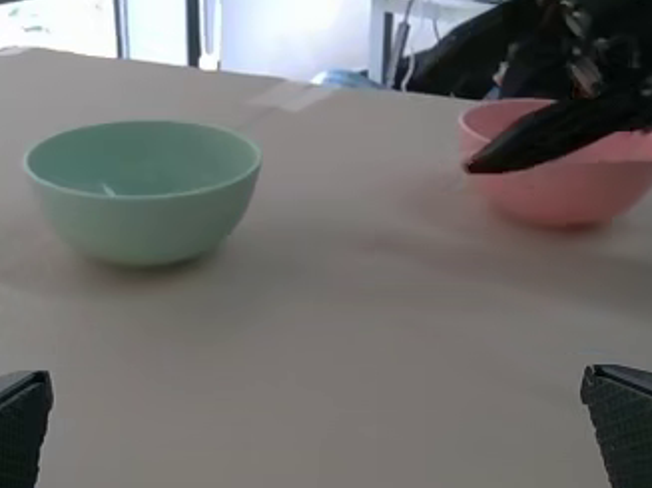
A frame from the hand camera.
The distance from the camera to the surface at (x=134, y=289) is 17 in.
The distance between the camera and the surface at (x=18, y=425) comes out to 3 in.
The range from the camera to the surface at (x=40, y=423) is 4 in.
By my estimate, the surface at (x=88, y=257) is 18 in from the camera.
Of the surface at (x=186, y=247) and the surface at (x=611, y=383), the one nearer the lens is the surface at (x=611, y=383).
